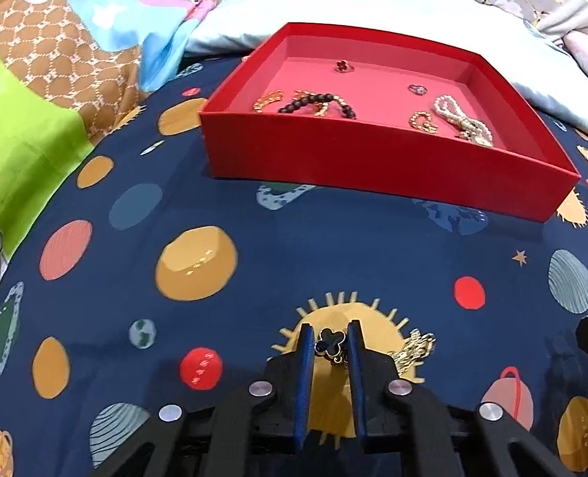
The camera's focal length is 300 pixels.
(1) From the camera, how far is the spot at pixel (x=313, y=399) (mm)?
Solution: 111
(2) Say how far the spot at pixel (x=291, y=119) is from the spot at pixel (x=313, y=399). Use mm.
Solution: 131
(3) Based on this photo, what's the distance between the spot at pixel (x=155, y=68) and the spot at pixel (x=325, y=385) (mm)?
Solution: 384
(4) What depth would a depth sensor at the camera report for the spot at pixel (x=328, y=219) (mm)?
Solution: 164
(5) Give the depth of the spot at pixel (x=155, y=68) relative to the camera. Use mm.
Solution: 302
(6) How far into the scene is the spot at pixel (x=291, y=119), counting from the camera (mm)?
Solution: 144
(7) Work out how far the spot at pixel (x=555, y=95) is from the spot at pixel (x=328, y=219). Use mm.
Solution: 419
